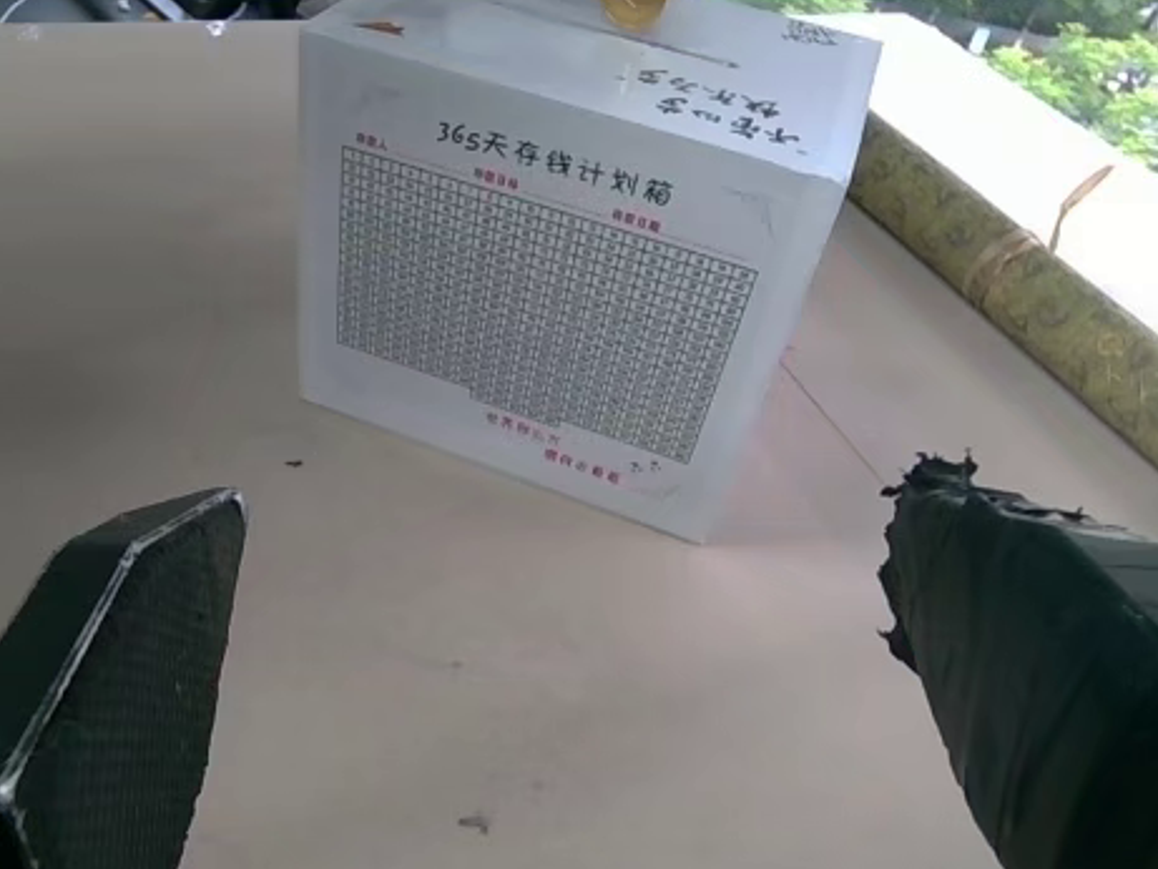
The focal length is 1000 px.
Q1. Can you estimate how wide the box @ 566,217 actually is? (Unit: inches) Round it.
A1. Looks like 6 inches.

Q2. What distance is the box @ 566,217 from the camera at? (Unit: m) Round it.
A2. I'd say 0.30 metres.

